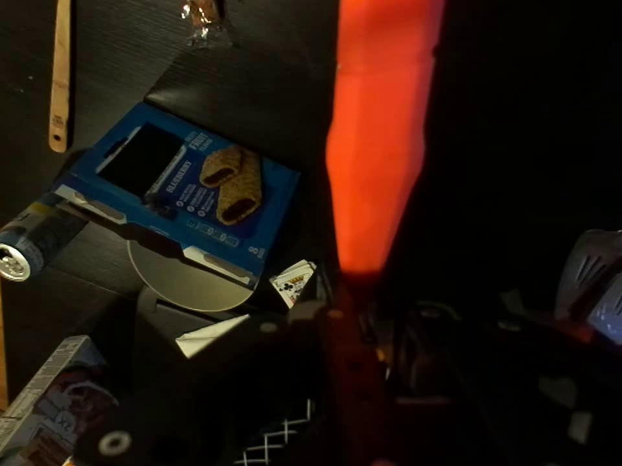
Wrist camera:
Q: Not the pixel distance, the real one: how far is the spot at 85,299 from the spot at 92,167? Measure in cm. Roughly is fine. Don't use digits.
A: Thirty-nine centimetres.
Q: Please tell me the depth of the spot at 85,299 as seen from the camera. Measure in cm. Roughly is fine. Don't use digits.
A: Seventy-five centimetres.
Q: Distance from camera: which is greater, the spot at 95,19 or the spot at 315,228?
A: The spot at 315,228.
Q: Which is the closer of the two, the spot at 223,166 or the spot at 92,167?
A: The spot at 92,167.
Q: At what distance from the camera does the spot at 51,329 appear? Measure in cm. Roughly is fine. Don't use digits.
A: Eighty-one centimetres.
